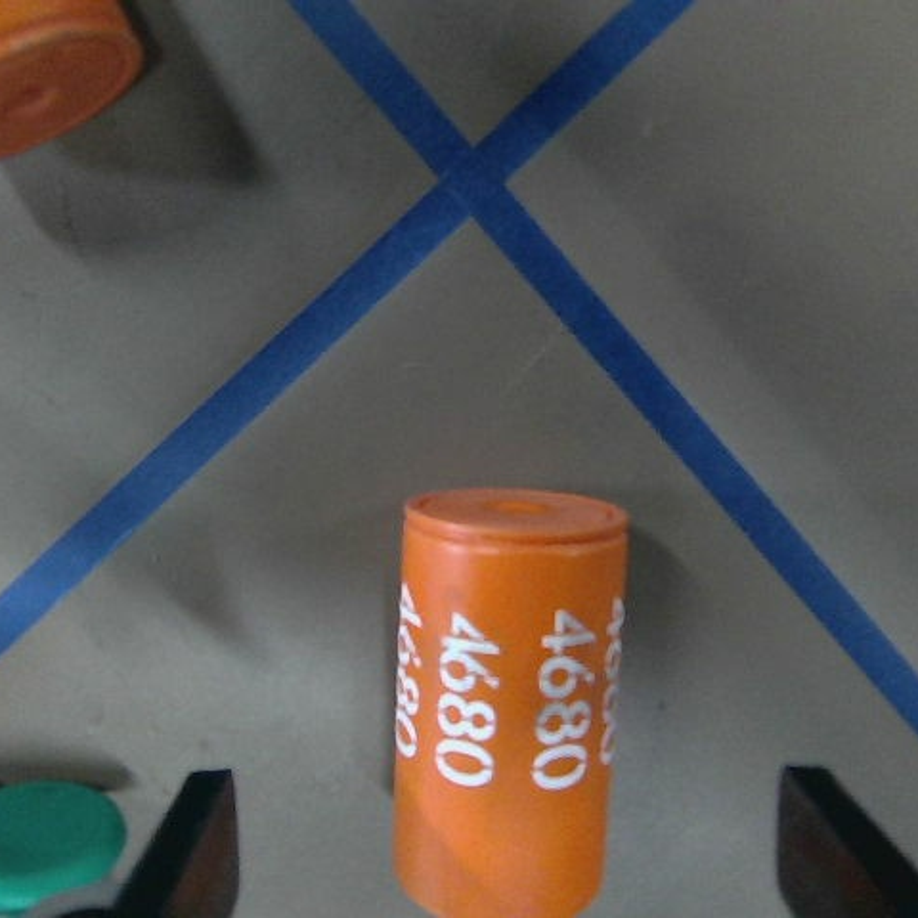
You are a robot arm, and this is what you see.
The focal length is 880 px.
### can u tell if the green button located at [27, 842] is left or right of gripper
left

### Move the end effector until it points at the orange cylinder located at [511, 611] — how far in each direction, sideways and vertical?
right by 0 millimeters, up by 30 millimeters

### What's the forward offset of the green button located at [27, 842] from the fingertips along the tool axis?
about 17 millimeters

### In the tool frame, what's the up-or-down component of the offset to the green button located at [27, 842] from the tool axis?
down by 22 millimeters

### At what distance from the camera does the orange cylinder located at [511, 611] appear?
about 162 millimeters

